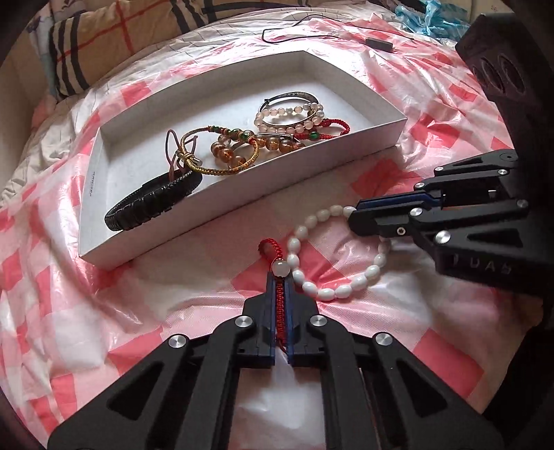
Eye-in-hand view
### Which lies at a shorter distance from the camera: the spot at pixel <327, 142> or the spot at pixel <288, 279>?
The spot at pixel <288, 279>

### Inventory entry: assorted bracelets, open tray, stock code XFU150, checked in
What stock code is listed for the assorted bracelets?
XFU150

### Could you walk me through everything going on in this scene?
A black gripper at the bottom of the view is holding a thin red cord with a pale bead, and another black gripper reaches in from the right beside a loop of white beads. Behind them, a shallow open box holds a variety of bracelets, including beaded ones and a dark chunky one. Everything sits on a shiny pink and white checked covering, with a striped fabric item at the back.

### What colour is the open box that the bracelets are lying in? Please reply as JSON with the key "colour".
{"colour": "white"}

### Could you estimate how far the white box at pixel <235, 193> is from the camera?
13.5 cm

### depth check: the spot at pixel <312, 108> vs the pink checked plastic sheet at pixel <432, 311>, which is farther
The spot at pixel <312, 108>

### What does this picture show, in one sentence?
Two black robotic grippers are handling bracelets beside a shallow box of jewellery on a checked covering.

